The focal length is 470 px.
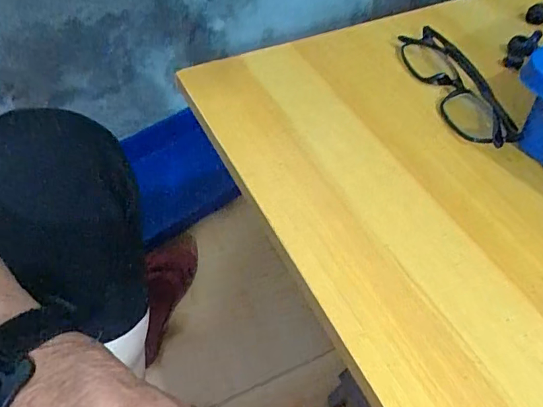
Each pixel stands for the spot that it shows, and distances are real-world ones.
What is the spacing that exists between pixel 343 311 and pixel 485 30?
0.993ft

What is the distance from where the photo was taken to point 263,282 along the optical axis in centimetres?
82.0

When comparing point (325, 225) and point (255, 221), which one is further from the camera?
point (255, 221)

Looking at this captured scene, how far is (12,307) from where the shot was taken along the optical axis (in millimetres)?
210

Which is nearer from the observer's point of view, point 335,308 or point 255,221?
point 335,308

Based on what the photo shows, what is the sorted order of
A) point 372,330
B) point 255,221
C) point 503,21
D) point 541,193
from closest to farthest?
point 372,330
point 541,193
point 503,21
point 255,221

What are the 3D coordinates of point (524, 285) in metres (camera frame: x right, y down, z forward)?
(0.136, 0.044, 0.249)

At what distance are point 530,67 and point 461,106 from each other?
6.7 cm

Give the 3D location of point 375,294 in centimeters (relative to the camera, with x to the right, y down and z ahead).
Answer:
(5.5, 4.8, 24.7)

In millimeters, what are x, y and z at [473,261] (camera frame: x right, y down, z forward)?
(112, 32, 259)

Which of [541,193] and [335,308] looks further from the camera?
[541,193]

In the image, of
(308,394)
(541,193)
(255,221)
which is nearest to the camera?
(541,193)

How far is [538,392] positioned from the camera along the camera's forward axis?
0.213m

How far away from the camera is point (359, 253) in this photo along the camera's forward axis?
0.864ft

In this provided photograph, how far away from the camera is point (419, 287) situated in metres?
0.249

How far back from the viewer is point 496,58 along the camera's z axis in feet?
1.249

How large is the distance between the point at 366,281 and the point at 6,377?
6.79 inches

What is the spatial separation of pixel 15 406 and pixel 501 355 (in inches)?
8.45

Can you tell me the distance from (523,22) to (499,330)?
0.317 meters

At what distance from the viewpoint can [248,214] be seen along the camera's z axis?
91.3cm

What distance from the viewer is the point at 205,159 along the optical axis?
925mm

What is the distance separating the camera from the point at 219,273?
874 mm

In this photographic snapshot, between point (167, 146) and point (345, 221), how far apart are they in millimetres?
763
